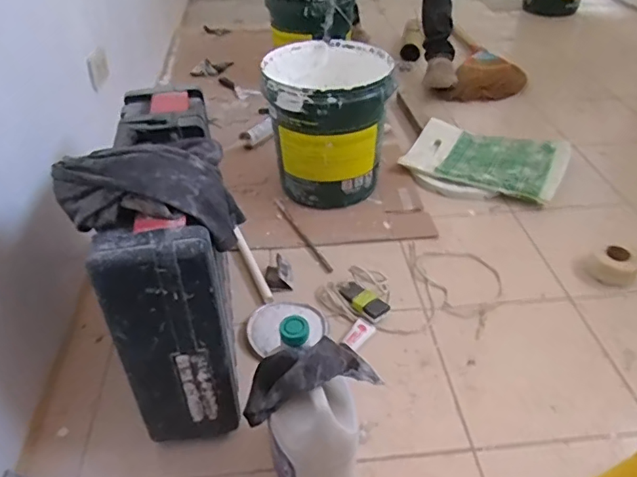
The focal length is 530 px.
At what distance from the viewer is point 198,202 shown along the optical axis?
683 mm

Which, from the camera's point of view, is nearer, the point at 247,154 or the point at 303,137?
the point at 303,137

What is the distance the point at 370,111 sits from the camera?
1.233 m

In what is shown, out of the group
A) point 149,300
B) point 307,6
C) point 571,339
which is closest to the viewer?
point 149,300

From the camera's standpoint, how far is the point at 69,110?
3.568ft

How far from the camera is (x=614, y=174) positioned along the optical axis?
1575mm

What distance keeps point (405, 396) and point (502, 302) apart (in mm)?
325

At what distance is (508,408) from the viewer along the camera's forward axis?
90.6cm

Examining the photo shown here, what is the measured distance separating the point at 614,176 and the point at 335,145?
2.917 ft

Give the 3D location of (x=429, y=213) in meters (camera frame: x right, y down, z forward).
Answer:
(0.288, -0.066, 1.369)

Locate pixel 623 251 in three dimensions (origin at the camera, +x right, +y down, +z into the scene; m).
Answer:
(0.670, 0.029, 1.164)

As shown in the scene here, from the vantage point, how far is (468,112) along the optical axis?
1868 mm

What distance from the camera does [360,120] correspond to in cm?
124.7

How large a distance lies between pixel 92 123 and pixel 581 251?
115.9cm

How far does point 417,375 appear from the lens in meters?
0.963

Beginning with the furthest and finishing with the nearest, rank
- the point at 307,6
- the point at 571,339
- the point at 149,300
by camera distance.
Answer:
the point at 307,6, the point at 571,339, the point at 149,300

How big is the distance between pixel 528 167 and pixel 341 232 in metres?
0.590

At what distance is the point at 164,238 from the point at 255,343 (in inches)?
17.60

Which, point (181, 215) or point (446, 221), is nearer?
point (181, 215)

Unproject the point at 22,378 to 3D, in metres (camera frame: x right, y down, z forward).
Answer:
(-0.507, 0.239, 0.904)

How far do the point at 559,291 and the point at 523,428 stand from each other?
1.273ft

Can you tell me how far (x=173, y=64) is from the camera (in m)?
2.271

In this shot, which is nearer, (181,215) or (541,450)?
(181,215)
